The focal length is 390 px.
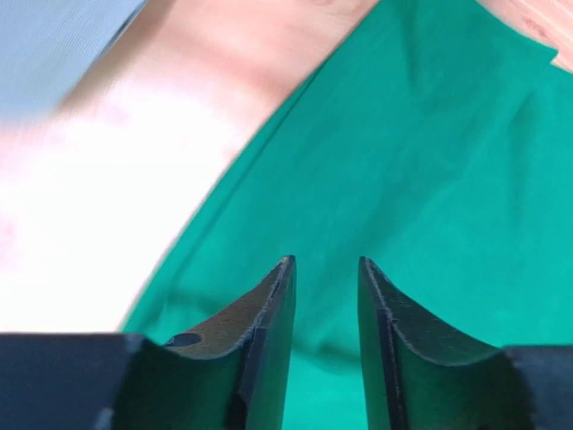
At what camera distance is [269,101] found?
0.843 feet

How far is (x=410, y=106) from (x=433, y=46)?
0.044 meters

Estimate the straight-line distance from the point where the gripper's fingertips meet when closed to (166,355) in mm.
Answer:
113

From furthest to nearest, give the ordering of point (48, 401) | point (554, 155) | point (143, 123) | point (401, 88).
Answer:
point (554, 155) > point (401, 88) > point (143, 123) > point (48, 401)

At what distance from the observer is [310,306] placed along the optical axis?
29.2 cm

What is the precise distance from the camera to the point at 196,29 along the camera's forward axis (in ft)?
0.789

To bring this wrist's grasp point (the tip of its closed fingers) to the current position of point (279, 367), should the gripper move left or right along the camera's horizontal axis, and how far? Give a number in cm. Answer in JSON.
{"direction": "left", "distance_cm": 1.7}

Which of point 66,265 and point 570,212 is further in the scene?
point 570,212

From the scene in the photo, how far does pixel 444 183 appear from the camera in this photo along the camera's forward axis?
0.954 feet

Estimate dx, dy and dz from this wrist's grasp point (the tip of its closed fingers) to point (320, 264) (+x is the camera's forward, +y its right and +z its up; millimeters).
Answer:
(139, 10, -17)

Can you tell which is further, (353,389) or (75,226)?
(353,389)

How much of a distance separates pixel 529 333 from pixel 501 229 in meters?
0.116

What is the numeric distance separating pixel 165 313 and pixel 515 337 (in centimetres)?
30.8

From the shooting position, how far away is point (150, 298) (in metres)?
0.271

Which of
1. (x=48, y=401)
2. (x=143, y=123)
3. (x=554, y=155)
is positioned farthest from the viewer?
(x=554, y=155)

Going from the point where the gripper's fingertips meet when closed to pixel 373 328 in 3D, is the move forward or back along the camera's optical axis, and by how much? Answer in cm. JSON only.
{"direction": "back", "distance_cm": 6.0}

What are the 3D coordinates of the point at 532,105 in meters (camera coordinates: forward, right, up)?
(0.290, 0.196, 0.088)

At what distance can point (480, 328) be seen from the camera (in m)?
0.329

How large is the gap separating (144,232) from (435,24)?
244mm

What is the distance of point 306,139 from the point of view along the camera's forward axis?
0.265 m

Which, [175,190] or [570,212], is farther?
[570,212]

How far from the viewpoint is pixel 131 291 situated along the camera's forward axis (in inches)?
10.52

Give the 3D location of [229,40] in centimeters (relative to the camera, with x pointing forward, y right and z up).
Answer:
(24.5, -3.5, 10.8)

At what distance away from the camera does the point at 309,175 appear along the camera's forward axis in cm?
27.1

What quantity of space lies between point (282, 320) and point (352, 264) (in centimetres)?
20.2

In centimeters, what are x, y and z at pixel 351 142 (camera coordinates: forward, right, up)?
(27.1, 4.6, 5.1)

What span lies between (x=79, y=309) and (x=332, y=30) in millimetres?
246
